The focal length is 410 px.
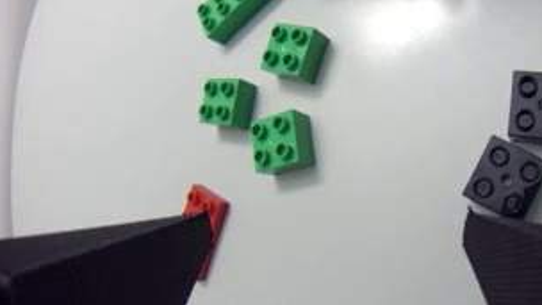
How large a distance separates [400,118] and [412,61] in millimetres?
33

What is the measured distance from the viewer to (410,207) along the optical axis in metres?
0.20

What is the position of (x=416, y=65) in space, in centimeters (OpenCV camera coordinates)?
(7.9, -4.8, 20.9)

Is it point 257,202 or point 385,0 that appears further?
point 257,202

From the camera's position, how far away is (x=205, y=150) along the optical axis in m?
0.30

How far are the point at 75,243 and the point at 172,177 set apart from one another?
0.828 feet

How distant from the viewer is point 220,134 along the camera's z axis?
0.29 meters

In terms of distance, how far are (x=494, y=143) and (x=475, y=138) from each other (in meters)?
0.02

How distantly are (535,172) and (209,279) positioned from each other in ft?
0.73

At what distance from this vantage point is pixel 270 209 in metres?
0.26

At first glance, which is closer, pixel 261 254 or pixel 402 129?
pixel 402 129

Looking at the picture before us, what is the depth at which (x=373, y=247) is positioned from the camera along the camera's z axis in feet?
0.69

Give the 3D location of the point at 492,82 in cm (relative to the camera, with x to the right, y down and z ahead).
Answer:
(11.2, -3.4, 18.1)

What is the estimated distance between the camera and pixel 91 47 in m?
0.45

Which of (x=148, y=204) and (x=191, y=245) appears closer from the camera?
(x=191, y=245)

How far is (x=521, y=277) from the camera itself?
77 millimetres

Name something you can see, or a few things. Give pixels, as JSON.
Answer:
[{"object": "red brick", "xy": [205, 206]}]

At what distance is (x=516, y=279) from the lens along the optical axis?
80 millimetres
